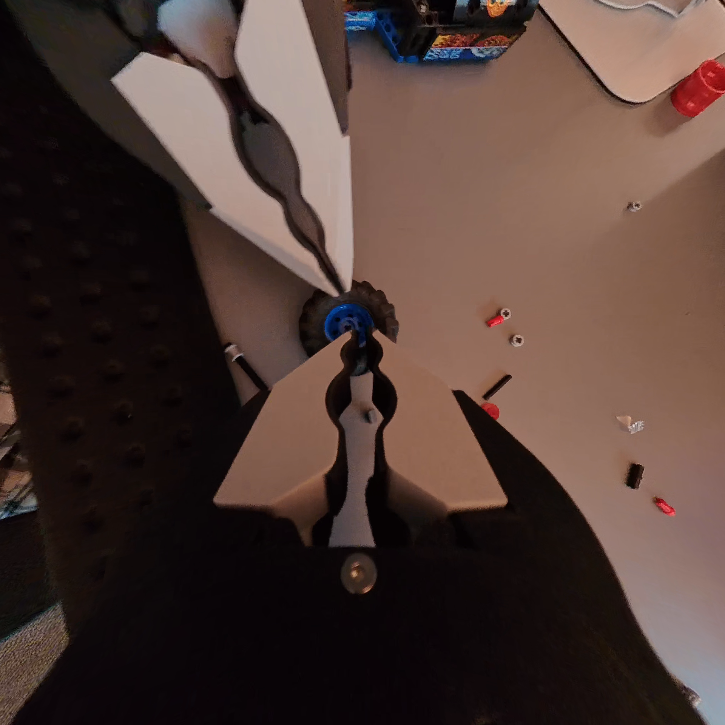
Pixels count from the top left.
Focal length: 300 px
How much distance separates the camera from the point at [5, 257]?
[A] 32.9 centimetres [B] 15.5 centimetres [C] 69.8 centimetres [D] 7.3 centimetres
B
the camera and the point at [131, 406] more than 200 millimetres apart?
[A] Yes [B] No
B
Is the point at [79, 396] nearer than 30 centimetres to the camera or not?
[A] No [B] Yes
B
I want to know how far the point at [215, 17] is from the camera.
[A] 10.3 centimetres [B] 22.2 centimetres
A
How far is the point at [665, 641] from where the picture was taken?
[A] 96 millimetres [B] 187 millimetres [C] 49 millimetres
B
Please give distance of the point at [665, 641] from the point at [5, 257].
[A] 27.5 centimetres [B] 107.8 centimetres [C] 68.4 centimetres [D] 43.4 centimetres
D
